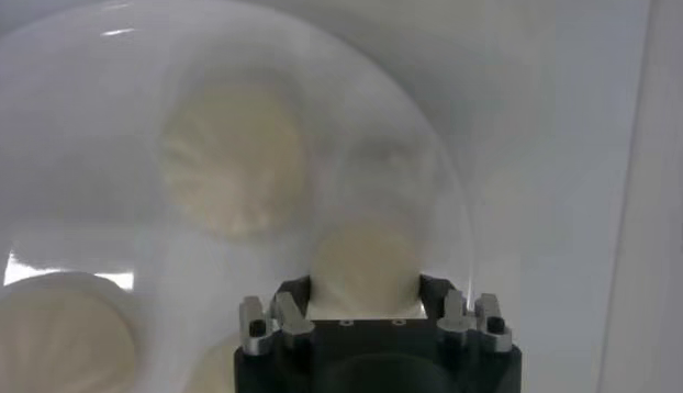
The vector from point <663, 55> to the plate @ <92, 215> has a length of 42.5 cm.
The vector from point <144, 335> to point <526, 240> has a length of 26.4 cm.
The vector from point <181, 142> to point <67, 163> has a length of 5.5 cm.
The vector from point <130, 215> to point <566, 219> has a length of 30.2 cm.
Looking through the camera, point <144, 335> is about 20.4 cm away.
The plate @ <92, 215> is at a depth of 19.1 cm.
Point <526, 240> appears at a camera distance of 27.2 cm.
